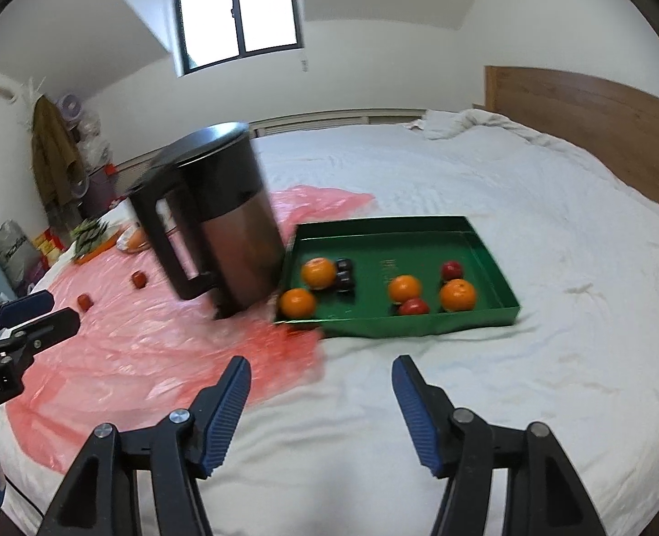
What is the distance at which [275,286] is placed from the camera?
37.9cm

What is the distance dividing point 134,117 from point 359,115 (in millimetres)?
1745

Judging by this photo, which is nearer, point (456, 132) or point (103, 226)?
point (103, 226)

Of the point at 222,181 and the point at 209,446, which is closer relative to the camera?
the point at 209,446

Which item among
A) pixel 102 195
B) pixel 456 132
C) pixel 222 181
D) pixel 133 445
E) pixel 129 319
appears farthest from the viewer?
pixel 102 195

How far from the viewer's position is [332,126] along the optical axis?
6.035 feet

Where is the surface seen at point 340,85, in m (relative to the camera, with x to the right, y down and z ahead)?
(0.083, -1.273, 1.649)

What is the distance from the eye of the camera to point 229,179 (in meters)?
0.27

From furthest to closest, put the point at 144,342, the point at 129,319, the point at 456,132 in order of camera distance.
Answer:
1. the point at 456,132
2. the point at 129,319
3. the point at 144,342

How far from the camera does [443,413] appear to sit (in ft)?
0.24

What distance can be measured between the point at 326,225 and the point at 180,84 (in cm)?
196.5

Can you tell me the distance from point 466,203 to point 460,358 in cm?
39.2

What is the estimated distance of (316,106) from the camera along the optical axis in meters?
1.74

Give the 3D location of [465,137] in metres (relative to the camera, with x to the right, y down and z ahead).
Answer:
(0.556, -0.538, 0.960)

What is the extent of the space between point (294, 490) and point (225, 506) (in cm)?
5.8

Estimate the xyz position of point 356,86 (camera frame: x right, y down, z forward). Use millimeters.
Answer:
(193, -1269, 1655)

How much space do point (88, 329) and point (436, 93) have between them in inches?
88.01

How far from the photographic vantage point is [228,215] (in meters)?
0.29

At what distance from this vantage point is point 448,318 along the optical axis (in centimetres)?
28.5

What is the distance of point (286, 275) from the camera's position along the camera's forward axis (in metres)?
0.37

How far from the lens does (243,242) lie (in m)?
0.32

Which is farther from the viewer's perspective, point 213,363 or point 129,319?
point 129,319

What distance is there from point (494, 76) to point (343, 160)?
1.25 m
